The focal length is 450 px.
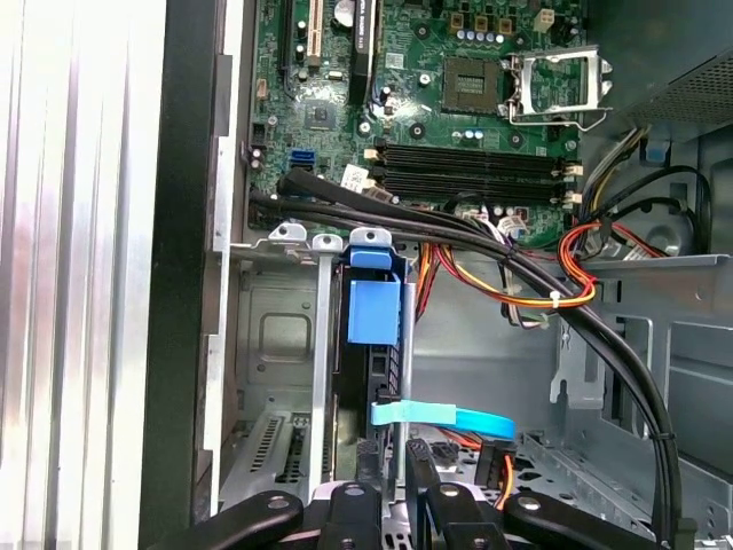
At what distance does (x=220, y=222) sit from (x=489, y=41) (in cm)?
27.2

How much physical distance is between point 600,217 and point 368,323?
23.4cm

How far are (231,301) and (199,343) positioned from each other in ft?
0.469

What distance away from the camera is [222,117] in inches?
6.84

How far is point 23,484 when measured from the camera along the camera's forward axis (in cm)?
32.3

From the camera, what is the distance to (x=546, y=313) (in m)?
0.325

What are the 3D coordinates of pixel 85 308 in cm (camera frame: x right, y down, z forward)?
(-20.6, 2.1, 32.9)

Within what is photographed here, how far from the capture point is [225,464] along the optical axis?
249 millimetres

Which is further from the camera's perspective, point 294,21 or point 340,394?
point 294,21

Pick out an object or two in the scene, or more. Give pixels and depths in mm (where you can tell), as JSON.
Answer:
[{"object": "flat blue cable", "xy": [448, 418]}, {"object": "disk", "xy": [384, 368], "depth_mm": 196}, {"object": "motherboard", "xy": [457, 103], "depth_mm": 335}]

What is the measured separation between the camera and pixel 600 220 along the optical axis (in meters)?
0.311

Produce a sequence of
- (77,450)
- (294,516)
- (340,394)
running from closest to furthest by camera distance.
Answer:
(294,516) → (340,394) → (77,450)

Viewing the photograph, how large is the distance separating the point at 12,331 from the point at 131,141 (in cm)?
16.3

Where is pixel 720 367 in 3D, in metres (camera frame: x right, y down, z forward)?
(0.205, 0.050, 0.259)

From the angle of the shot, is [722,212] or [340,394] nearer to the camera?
[340,394]

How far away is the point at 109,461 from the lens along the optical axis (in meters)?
0.332

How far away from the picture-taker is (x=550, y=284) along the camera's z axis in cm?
26.8

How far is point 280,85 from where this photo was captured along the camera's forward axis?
32.7cm
